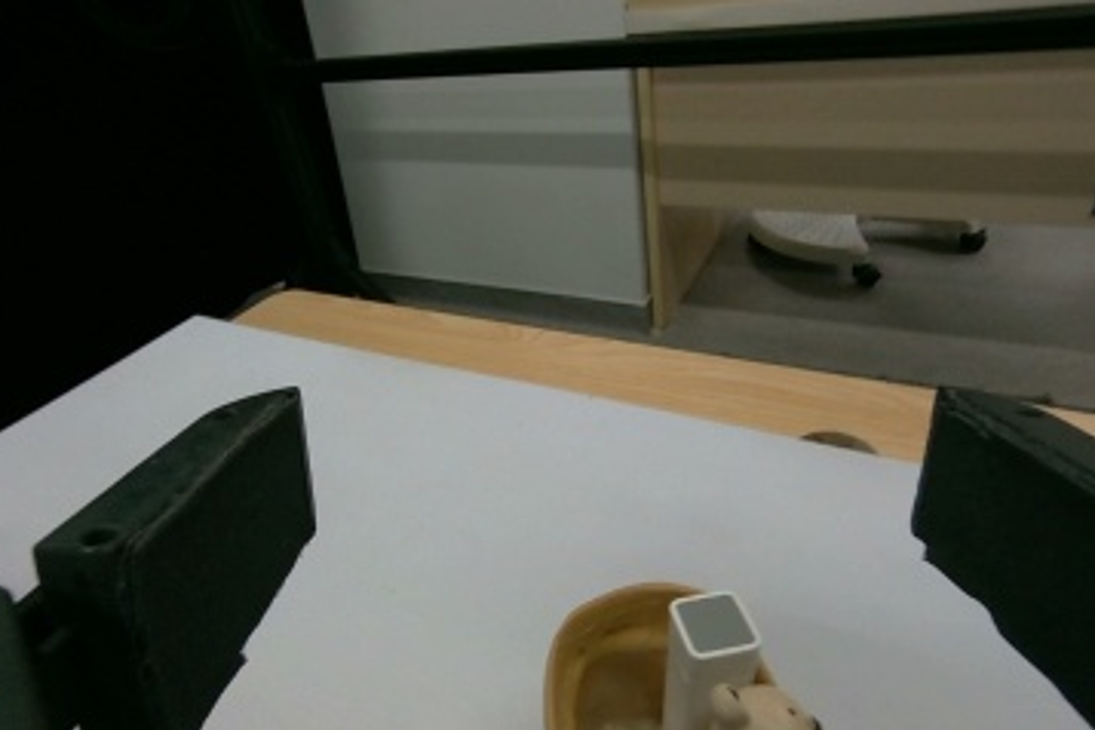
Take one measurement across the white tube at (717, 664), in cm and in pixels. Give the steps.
Real span ≈ 2.4 cm
Edge pixels: (667, 664), (759, 664)
Span in pixels = 759 - 667 = 92 px
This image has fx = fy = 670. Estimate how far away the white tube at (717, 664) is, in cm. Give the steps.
Distance from the camera = focal length · real span / span in pixels = 670 · 2.4 / 92 = 17.5 cm
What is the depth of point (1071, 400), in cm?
125.3
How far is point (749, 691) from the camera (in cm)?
15.6
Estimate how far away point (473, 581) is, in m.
0.320
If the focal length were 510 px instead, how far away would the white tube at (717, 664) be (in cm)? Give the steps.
Distance from the camera = focal length · real span / span in pixels = 510 · 2.4 / 92 = 13.3 cm
